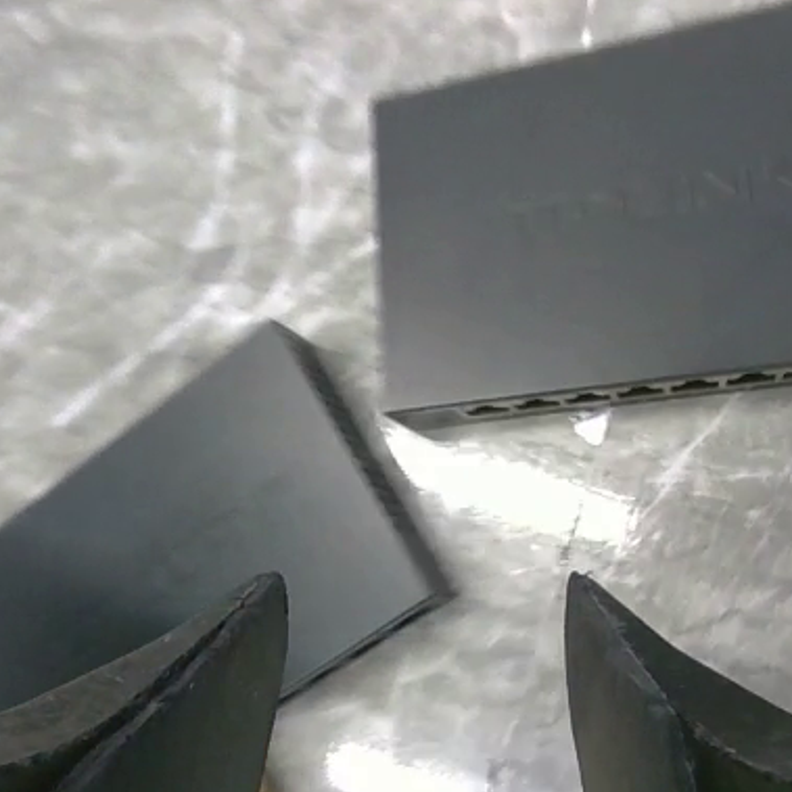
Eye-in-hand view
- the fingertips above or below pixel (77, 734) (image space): Above
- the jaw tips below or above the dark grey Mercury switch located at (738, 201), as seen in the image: Below
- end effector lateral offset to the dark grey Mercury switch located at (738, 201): Right 0.081 m
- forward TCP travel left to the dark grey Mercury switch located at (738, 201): 0.118 m
